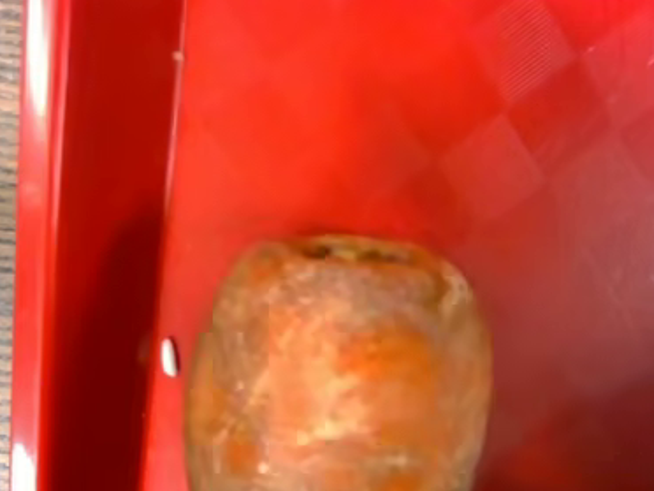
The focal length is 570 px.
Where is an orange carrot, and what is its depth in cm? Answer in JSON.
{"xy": [334, 426], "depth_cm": 6.1}
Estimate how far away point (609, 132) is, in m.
0.09
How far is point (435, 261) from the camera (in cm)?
7.1
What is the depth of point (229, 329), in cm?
6.6
